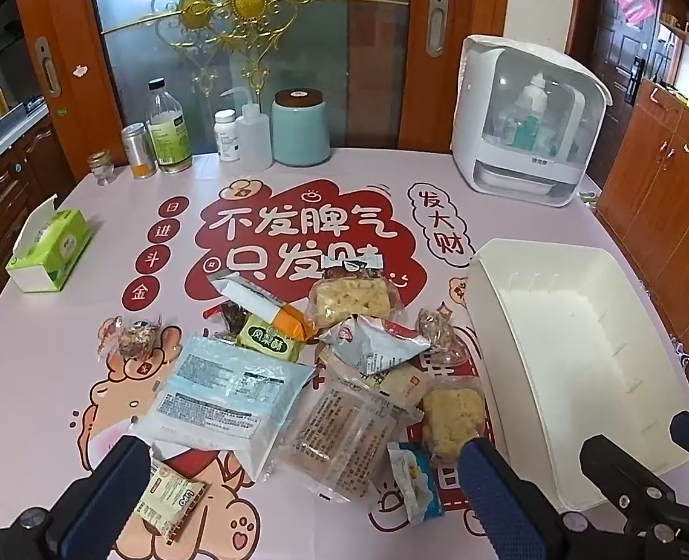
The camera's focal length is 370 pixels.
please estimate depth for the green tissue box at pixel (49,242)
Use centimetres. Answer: approx. 41.7 cm
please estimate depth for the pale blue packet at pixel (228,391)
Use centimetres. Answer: approx. 32.5 cm
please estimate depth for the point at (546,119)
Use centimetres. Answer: approx. 55.6 cm
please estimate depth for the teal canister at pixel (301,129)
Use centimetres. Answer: approx. 62.0 cm
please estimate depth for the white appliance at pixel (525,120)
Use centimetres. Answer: approx. 55.9 cm
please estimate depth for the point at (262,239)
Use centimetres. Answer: approx. 52.5 cm
